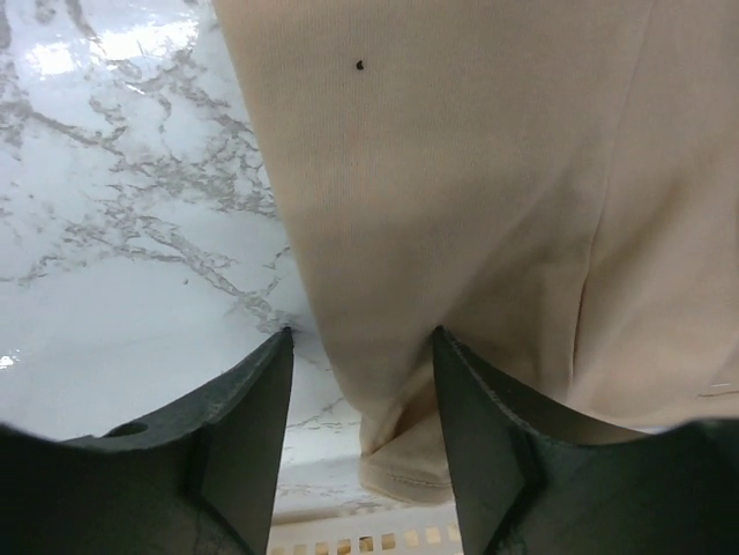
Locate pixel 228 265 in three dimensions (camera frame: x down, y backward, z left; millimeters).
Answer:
(-4, -130, 40)

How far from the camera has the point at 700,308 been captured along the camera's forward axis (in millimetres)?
146

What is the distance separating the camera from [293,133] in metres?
0.10

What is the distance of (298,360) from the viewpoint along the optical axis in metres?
0.16

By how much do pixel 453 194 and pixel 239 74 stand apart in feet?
0.19

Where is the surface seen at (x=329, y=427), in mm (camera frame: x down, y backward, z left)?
(61, -186, 16)

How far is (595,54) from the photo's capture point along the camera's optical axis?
0.10m

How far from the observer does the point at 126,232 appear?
121 mm

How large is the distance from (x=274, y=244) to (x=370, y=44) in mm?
58

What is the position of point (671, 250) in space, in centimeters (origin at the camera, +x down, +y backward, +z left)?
(-0.8, -13.0, -8.9)

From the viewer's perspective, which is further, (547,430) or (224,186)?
(224,186)

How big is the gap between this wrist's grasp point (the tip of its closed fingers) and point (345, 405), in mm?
41

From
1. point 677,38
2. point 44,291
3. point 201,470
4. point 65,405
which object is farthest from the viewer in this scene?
point 65,405

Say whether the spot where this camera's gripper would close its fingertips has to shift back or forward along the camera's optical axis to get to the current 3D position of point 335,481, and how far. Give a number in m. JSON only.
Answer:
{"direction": "forward", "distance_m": 0.066}

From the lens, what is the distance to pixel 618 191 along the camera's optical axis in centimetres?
12.2

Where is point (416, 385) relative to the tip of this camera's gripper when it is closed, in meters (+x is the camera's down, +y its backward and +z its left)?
(0.017, -0.013, -0.019)

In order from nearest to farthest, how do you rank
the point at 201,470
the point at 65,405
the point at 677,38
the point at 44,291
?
the point at 201,470 < the point at 677,38 < the point at 44,291 < the point at 65,405

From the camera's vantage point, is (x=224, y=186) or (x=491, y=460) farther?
(x=224, y=186)

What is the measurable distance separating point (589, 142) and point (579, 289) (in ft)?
0.16

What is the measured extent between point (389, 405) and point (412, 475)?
0.04 metres

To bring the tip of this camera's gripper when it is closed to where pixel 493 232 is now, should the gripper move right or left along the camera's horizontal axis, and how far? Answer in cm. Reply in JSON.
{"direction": "right", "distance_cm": 3.7}

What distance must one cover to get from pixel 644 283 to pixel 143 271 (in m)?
0.15

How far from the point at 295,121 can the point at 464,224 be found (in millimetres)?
52

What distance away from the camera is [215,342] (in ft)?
0.49

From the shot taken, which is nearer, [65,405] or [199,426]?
[199,426]

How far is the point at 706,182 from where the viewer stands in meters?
0.12

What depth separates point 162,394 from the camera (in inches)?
6.49
